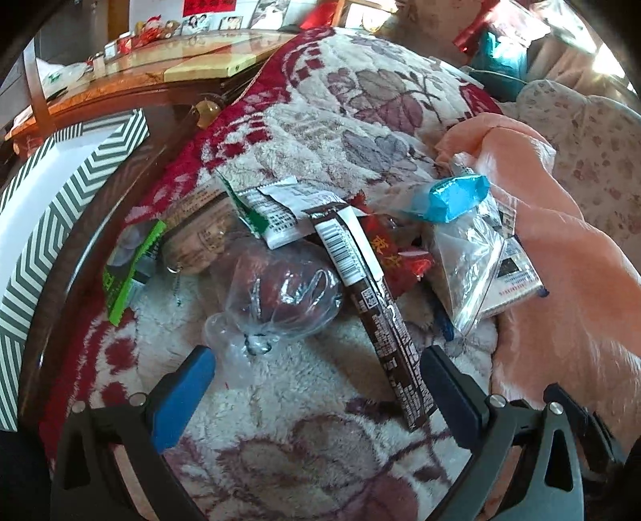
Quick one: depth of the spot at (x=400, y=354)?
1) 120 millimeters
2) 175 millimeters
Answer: 1
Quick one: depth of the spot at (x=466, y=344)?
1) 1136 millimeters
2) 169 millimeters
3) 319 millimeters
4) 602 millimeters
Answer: 2
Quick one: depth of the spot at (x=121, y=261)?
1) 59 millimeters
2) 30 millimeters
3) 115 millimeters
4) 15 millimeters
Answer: 3
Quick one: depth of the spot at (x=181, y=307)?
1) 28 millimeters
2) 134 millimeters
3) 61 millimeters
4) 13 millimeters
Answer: 2
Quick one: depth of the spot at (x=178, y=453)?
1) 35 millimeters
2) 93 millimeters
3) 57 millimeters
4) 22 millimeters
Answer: 2
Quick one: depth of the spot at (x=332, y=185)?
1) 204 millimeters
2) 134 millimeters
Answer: 1
